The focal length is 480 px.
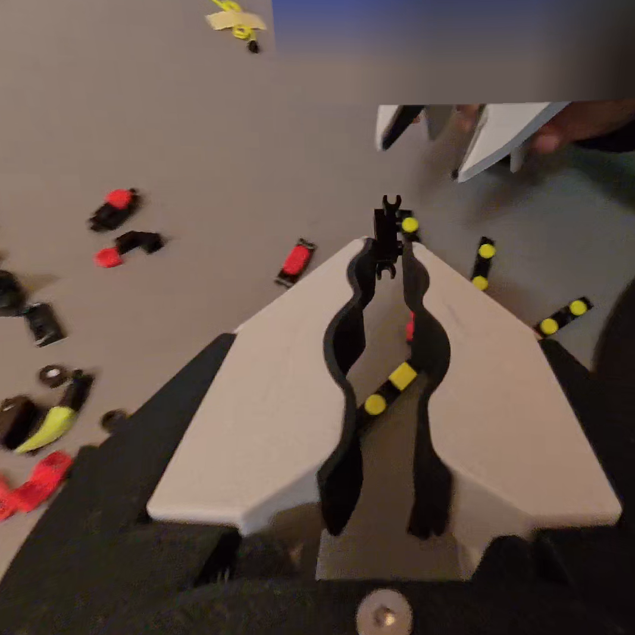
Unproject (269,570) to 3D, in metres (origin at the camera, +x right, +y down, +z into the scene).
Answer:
(-0.005, 0.030, 0.061)

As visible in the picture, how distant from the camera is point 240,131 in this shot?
0.879ft

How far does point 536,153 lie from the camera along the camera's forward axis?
1.042ft

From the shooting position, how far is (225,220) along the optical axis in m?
0.237

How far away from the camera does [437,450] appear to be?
72 millimetres

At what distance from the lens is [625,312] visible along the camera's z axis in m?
0.254

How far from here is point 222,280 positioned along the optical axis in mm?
222

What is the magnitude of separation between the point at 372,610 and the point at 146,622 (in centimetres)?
2.3

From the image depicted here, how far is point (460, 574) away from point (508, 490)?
0.137m

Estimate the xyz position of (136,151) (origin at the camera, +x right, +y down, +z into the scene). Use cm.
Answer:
(-8.6, -8.3, 24.7)

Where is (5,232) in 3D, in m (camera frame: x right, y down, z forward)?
(-0.122, -0.036, 0.214)

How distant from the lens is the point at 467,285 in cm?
10.7

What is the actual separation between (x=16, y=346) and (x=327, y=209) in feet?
0.472

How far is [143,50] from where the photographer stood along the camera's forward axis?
28.3cm

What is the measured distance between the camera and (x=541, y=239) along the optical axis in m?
0.276
